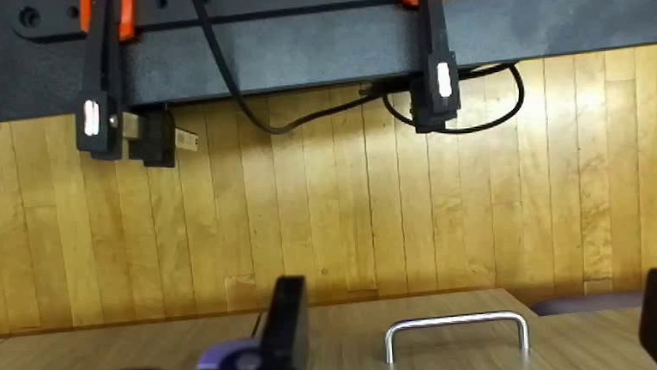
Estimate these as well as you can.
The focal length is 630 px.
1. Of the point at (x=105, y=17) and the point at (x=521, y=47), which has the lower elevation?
The point at (x=521, y=47).
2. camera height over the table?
0.399m.
